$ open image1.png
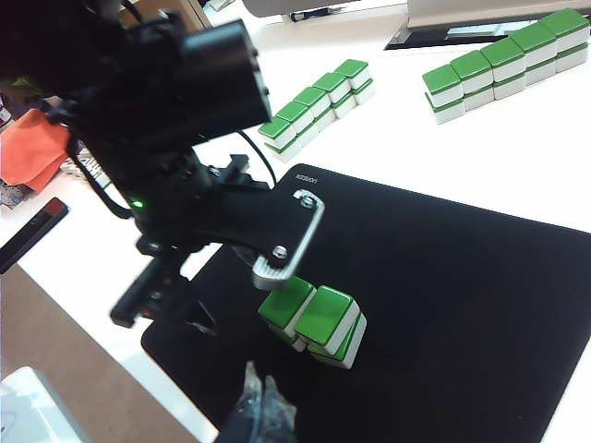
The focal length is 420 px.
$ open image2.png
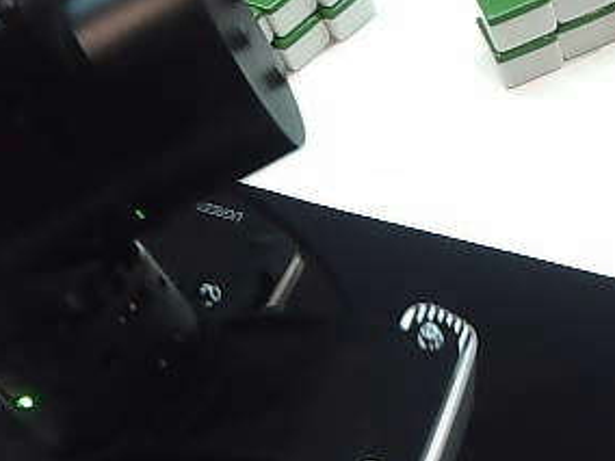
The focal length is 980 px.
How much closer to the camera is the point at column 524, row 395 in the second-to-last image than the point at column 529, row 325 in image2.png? 12.5 centimetres
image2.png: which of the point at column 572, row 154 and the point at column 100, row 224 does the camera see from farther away the point at column 572, row 154
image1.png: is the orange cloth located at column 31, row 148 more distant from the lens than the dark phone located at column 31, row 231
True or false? true
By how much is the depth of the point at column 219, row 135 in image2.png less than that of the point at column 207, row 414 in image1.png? 13.1 centimetres
